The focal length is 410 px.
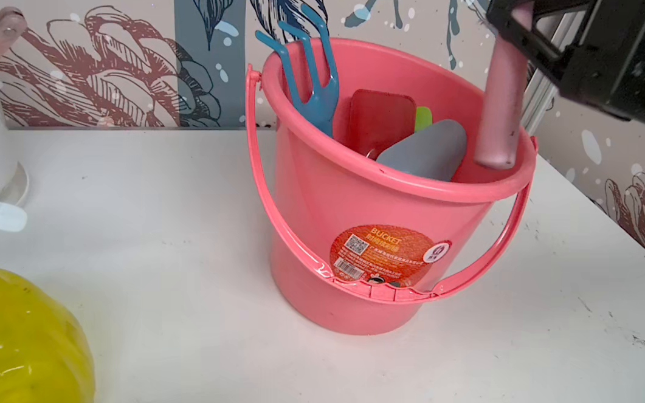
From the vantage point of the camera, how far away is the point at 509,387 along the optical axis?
34.7 cm

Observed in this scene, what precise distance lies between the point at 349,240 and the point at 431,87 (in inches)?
7.78

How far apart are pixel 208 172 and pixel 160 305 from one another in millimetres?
182

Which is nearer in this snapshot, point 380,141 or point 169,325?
point 169,325

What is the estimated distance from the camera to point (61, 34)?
0.50 metres

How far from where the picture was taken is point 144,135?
522mm

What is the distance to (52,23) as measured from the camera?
49.0cm

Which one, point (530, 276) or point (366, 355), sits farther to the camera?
point (530, 276)

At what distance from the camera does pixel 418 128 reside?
0.40m

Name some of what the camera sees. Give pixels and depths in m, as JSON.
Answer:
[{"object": "bucket", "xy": [348, 211], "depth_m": 0.256}]

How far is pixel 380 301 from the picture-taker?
0.915 feet

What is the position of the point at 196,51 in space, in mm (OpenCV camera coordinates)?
(-156, -176, 560)

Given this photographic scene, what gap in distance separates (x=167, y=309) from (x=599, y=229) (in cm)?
60.9

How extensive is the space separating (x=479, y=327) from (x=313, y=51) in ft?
0.95

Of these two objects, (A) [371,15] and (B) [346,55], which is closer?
(B) [346,55]

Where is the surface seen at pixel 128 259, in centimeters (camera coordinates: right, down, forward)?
(-16.7, 4.9, 37.7)

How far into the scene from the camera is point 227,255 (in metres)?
0.40

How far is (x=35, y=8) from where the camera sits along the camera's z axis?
47.8cm
